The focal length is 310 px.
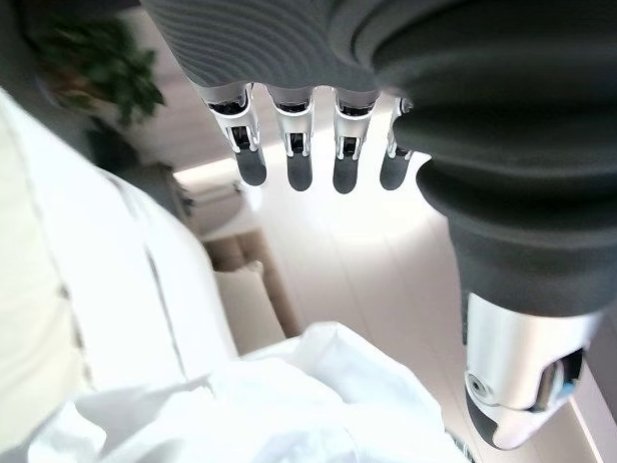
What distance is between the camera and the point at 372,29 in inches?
2.33

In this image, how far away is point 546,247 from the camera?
0.06 m

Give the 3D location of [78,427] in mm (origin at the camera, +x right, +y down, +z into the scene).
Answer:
(-110, 94, 148)

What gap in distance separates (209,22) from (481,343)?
0.337ft

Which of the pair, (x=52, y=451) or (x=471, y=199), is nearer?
(x=471, y=199)

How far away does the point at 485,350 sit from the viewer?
0.268 feet

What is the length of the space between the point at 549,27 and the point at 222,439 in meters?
0.18

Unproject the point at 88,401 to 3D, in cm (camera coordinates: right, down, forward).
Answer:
(-11.4, 8.9, 16.1)

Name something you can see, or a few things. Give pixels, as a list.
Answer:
- white garment [288,404]

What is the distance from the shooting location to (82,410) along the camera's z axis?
0.16 metres

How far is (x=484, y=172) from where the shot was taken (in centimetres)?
6.1

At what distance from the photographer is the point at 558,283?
63 mm

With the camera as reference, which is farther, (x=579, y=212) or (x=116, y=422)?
(x=116, y=422)

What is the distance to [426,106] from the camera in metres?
0.06

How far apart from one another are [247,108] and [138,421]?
0.16 m

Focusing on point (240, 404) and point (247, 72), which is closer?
point (247, 72)

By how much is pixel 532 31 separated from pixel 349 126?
0.438ft

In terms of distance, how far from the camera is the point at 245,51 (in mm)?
79
